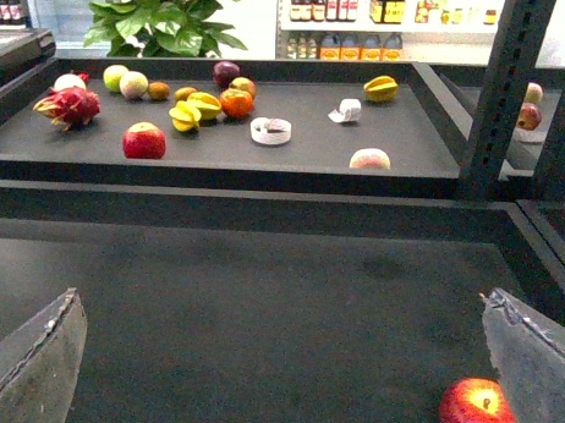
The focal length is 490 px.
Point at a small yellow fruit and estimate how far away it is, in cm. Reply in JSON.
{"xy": [382, 88], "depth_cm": 131.9}
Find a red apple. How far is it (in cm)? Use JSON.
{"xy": [142, 139], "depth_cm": 103.8}
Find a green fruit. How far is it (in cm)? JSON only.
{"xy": [115, 72], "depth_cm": 145.0}
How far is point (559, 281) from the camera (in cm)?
63.7
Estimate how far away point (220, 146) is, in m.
1.128
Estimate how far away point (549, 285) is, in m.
0.651
